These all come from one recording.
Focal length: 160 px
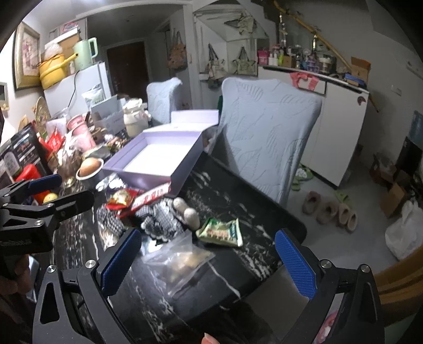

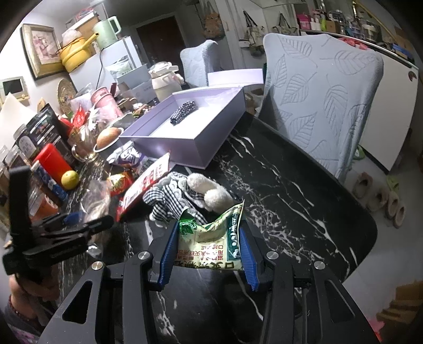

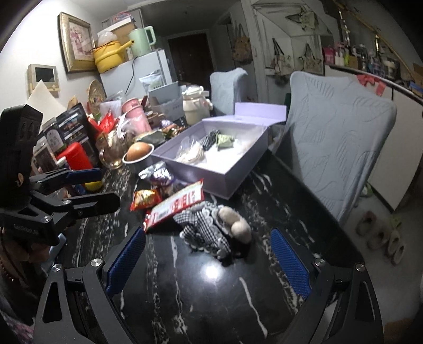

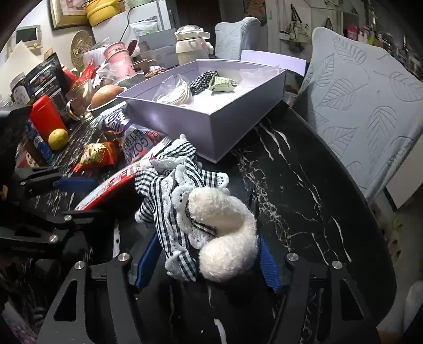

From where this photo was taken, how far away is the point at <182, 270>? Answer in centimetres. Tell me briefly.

It's 8.2 centimeters away.

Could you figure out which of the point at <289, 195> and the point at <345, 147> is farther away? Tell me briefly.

The point at <345, 147> lies farther out.

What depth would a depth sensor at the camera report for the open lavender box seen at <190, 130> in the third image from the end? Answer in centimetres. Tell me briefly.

35.4 centimeters, roughly.

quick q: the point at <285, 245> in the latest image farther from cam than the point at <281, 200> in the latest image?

Nope

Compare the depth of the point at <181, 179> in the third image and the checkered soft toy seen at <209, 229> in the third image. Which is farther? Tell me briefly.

That would be the point at <181, 179> in the third image.

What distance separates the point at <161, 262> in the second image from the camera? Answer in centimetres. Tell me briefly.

7.1 centimeters, roughly.

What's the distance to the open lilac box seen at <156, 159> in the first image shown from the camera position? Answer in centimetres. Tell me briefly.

About 47.5 centimeters from the camera.

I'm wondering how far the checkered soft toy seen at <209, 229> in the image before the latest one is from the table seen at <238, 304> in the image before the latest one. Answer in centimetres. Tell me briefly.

About 10.8 centimeters apart.

